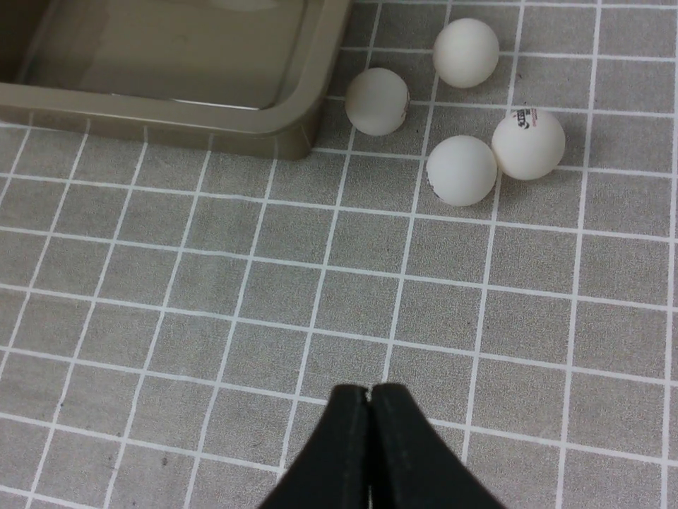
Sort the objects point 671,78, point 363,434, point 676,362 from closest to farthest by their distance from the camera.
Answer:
point 363,434 < point 676,362 < point 671,78

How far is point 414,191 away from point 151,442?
0.219m

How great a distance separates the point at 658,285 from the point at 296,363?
0.209 meters

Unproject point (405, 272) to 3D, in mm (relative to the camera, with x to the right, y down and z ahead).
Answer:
(40, 11, 384)

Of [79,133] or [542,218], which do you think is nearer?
[542,218]

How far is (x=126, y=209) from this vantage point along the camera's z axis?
440 mm

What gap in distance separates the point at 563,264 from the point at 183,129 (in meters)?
0.225

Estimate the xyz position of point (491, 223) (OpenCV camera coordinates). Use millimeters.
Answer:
(92, -18, 384)

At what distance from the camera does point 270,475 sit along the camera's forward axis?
35.8 centimetres

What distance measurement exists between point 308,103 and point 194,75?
0.167 m

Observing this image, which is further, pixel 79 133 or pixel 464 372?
pixel 79 133

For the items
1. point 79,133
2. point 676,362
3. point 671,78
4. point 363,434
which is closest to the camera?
point 363,434

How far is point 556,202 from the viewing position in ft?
1.249

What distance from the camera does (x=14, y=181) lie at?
0.468 m

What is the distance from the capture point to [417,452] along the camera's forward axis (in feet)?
0.290

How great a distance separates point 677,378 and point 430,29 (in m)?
0.269

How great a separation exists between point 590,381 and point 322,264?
0.548 ft

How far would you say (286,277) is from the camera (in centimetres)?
39.9

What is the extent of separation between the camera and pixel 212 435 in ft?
1.221

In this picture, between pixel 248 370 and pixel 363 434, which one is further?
pixel 248 370

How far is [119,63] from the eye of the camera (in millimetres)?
484

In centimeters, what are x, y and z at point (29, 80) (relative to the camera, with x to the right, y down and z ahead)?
(-23.6, -13.3, 49.6)

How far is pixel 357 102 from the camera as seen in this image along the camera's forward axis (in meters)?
0.392
